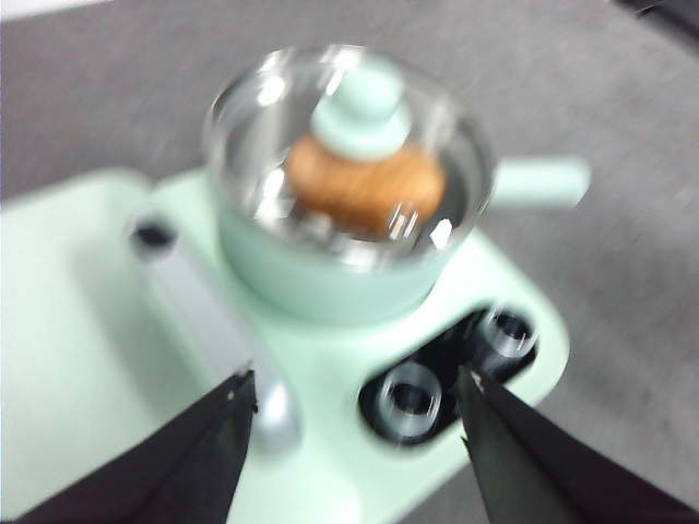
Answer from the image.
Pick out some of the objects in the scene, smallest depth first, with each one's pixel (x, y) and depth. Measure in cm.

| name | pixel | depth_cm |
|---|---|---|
| mint green toy stove | [91, 367] | 23.7 |
| mint green toy pot | [360, 103] | 23.7 |
| brown toy food | [360, 197] | 27.3 |

